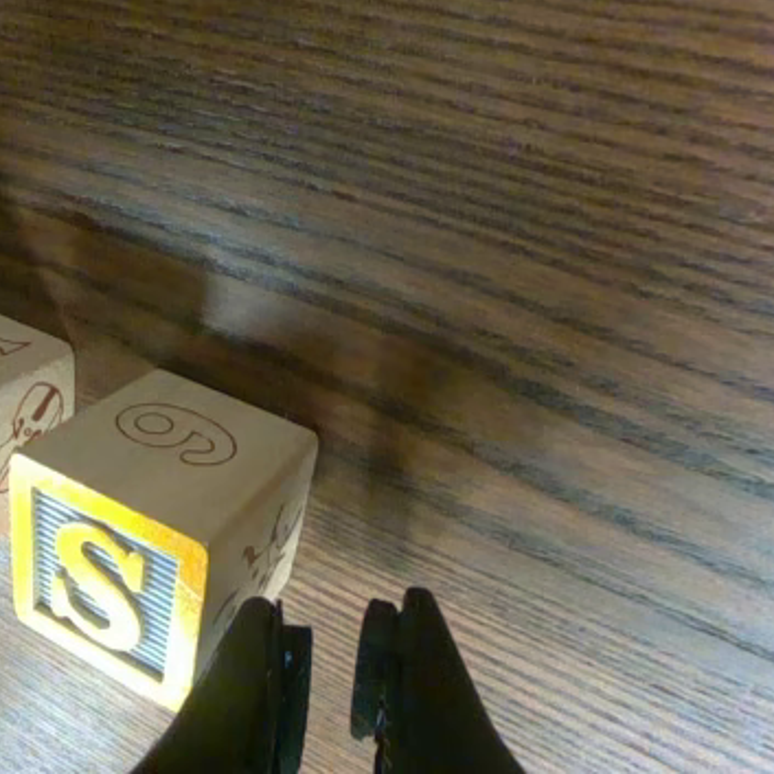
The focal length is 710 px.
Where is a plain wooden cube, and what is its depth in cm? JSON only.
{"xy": [158, 490], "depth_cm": 8.7}
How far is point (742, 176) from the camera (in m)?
0.070
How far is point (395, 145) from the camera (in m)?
0.084
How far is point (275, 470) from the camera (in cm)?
9.4
